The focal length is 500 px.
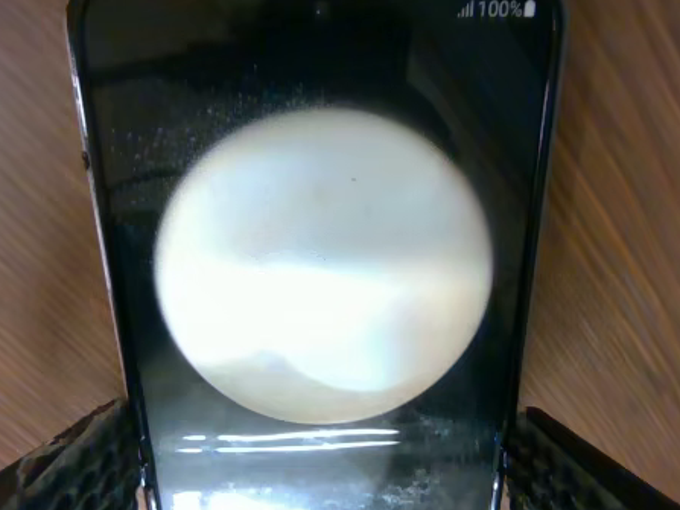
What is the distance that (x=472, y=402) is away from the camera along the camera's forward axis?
0.295ft

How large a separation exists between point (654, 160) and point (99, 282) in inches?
4.20

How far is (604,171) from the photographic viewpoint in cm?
9.3

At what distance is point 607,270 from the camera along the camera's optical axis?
0.099m

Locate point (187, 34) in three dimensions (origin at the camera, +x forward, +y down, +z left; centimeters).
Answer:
(7.1, -3.2, 2.2)

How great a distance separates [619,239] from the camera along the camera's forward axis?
97 millimetres

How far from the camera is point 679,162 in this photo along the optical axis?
3.66 inches

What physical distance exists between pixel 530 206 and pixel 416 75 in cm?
2.9

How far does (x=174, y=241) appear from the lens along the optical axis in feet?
0.257

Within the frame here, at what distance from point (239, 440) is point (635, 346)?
84 millimetres

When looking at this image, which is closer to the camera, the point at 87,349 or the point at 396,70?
the point at 396,70

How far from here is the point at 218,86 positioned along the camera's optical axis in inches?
2.86

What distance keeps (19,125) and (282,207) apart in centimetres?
4.8

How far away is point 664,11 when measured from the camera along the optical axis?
0.277 ft

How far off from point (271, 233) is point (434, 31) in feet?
0.127

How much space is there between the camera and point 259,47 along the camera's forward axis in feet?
0.235

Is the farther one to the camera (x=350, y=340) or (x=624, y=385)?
(x=624, y=385)

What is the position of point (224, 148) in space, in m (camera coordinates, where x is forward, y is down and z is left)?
(0.075, -0.016, 0.018)

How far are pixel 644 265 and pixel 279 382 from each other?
0.247 feet

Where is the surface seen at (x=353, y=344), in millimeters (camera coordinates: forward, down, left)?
(84, 15, -2)

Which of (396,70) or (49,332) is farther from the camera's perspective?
(49,332)
